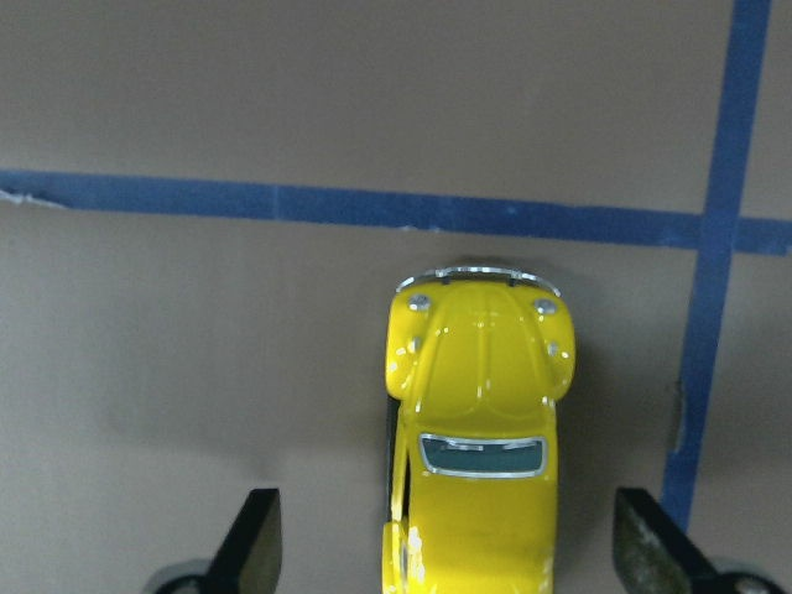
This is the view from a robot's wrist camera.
(1) To aim at the yellow beetle car, must I shift up or down in what my camera sees?
Solution: up
